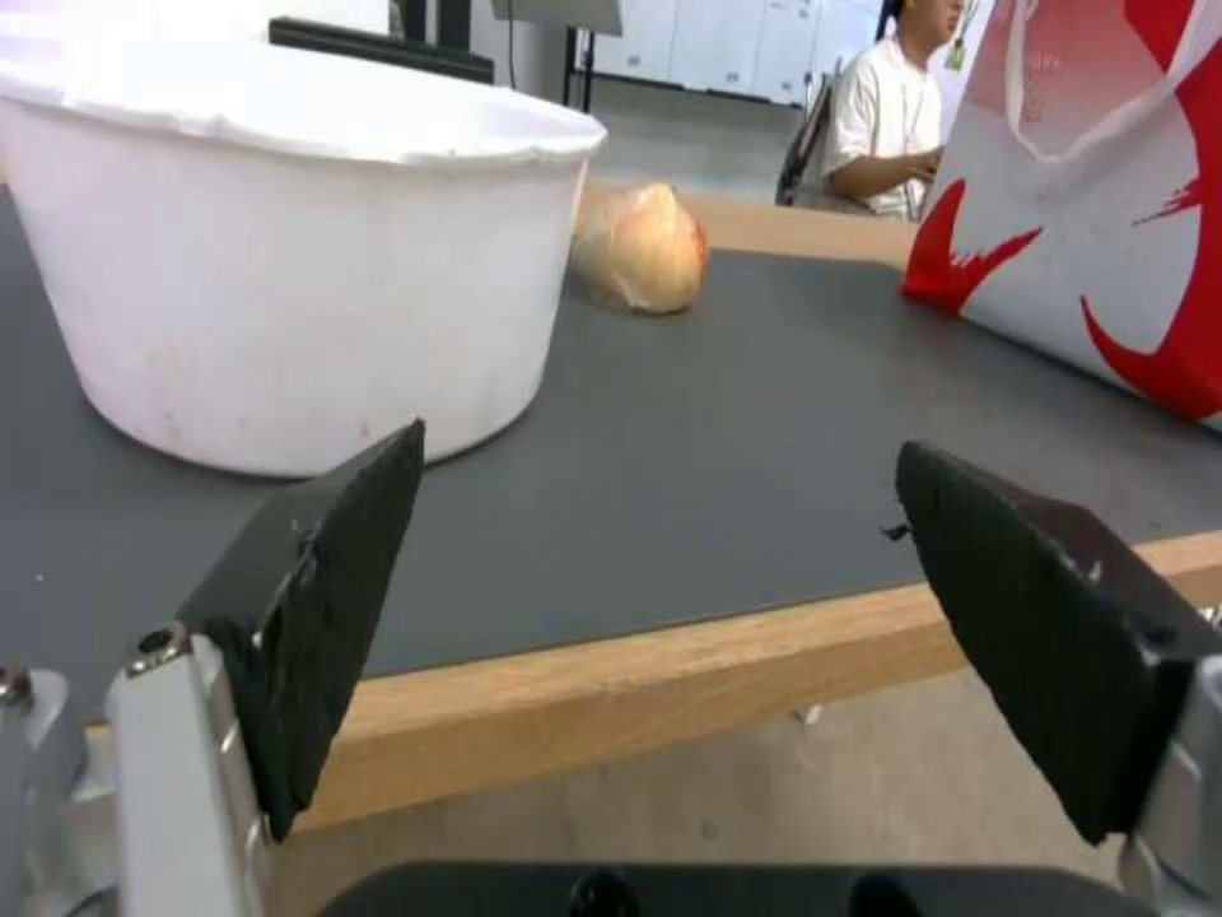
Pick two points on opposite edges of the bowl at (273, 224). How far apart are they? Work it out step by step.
True span: about 20.7 cm
Endpoints: (225, 469), (307, 51)
Span in the image = sqrt((307 - 225)^2 + (469 - 51)^2) = 426 px
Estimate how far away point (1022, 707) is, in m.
0.096
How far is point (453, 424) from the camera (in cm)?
25.8
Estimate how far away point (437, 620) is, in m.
0.197
